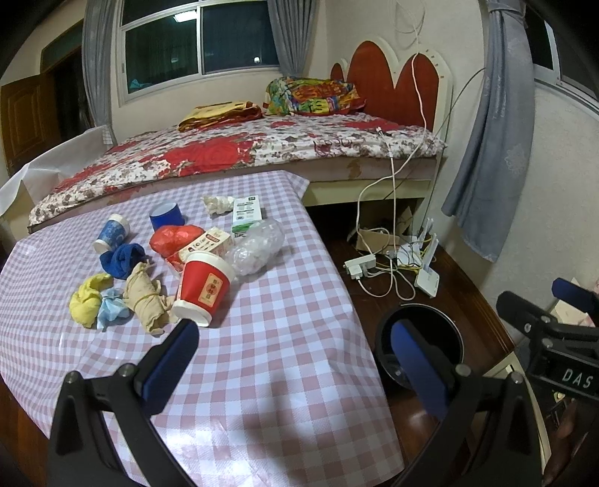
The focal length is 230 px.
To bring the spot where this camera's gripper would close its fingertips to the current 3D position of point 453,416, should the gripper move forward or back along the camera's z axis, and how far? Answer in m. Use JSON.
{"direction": "back", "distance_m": 0.089}

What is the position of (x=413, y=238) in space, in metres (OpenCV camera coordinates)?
(0.621, -0.089, 1.070)

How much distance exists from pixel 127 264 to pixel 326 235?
0.941 meters

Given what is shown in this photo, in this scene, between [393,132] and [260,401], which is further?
[393,132]

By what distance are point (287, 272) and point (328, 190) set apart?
55.3 cm

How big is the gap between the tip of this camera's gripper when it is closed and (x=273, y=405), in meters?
0.105

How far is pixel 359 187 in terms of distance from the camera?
0.827 metres

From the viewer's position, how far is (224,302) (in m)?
0.305

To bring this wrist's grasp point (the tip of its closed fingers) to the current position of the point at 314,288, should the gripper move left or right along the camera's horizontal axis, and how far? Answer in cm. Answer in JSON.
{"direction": "right", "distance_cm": 3.0}

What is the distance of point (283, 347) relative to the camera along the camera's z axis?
232 mm

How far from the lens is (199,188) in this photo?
602 mm

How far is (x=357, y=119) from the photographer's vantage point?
1.125m

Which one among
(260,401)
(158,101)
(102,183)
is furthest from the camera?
(158,101)

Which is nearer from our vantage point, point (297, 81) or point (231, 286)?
point (231, 286)

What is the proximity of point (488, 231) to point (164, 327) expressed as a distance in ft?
2.712

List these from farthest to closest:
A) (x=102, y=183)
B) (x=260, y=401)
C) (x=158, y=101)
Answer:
1. (x=158, y=101)
2. (x=102, y=183)
3. (x=260, y=401)

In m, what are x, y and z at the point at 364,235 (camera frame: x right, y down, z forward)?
(0.314, -0.091, 0.979)

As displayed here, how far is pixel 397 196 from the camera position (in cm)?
90.3

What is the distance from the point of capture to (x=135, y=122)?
155.6 cm

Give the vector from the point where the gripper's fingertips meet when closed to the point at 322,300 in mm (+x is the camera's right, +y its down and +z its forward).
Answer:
(40, 25, 167)

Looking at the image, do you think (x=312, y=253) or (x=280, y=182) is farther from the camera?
(x=280, y=182)

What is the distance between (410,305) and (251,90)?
7.188 feet

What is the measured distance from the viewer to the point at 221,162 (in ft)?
2.130

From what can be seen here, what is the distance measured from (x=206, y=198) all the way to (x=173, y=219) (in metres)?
0.084

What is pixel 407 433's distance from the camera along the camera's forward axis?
1.470 ft

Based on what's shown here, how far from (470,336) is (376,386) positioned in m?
0.751

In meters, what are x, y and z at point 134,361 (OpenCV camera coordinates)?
(-0.207, 0.138, 0.223)
